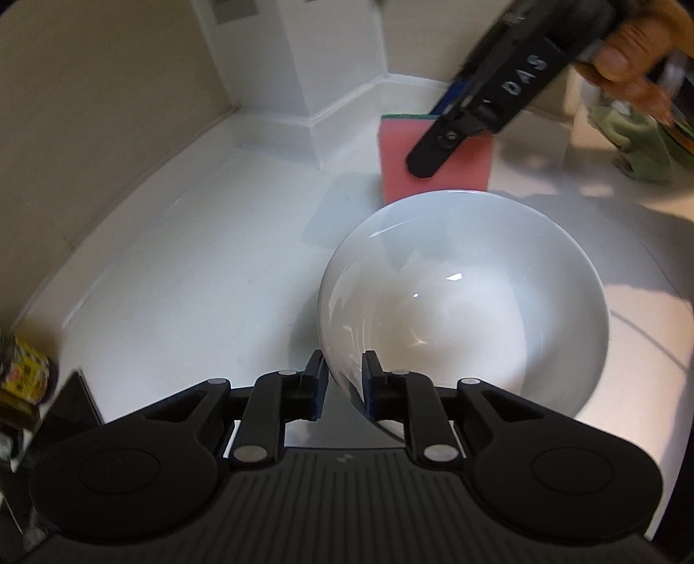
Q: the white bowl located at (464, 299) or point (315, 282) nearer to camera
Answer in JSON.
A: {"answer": "white bowl located at (464, 299)"}
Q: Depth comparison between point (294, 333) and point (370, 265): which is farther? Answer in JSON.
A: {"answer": "point (294, 333)"}
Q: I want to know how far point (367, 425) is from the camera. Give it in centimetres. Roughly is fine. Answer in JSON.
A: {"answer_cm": 21}
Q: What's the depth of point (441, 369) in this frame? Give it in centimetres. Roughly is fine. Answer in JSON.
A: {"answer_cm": 20}
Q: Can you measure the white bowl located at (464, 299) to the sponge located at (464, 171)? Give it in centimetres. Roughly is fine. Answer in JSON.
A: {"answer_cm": 8}
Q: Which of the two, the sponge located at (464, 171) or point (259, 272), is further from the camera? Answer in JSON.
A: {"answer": "point (259, 272)"}
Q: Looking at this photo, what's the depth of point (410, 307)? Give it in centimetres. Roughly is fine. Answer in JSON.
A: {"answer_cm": 21}
